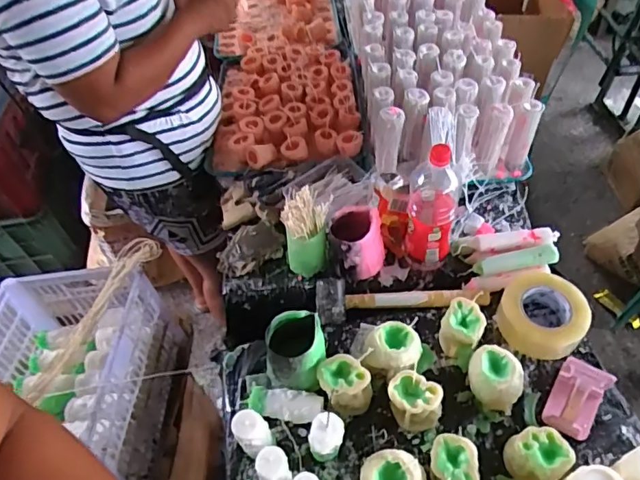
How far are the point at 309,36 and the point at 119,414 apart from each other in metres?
0.92

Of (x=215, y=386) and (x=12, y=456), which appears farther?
(x=215, y=386)

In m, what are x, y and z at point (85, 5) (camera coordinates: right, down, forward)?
(-0.347, -0.349, 0.784)

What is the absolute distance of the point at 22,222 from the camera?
61.37 inches

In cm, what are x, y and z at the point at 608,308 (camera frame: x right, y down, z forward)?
(90.9, 21.8, 152.7)

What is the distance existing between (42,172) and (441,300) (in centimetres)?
123.7

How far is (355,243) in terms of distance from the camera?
2.633 feet

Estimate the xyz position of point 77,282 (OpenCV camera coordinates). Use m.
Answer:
(-0.481, 0.084, 1.054)

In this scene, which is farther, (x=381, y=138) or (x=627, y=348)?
(x=627, y=348)

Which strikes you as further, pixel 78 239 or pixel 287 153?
pixel 78 239

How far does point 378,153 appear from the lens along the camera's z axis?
3.309 feet

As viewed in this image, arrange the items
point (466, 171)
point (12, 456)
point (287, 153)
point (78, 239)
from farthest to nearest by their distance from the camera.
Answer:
point (78, 239) → point (287, 153) → point (466, 171) → point (12, 456)

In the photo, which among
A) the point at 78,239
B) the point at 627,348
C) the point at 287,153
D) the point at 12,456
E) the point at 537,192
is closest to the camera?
the point at 12,456

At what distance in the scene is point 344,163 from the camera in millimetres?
1008

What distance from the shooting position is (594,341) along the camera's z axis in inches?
59.10

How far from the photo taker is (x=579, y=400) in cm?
67.4

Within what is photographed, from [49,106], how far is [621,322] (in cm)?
156.6

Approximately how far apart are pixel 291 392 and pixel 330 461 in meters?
0.11

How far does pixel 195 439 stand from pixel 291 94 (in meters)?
0.83

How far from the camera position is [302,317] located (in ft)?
2.41

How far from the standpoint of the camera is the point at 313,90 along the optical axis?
111.4 cm

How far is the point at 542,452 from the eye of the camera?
2.048 feet

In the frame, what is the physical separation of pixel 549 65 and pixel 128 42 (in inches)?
49.04
